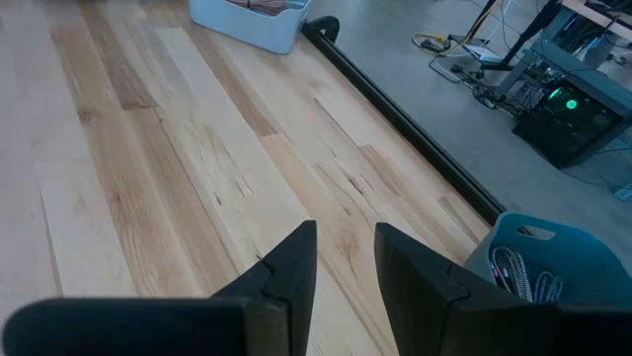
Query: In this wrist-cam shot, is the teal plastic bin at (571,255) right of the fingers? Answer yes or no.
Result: Yes
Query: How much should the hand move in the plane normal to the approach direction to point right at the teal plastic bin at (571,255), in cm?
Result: Shift 27.6 cm right and 15.1 cm down.
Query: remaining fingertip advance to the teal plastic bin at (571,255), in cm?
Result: 21.3 cm ahead.
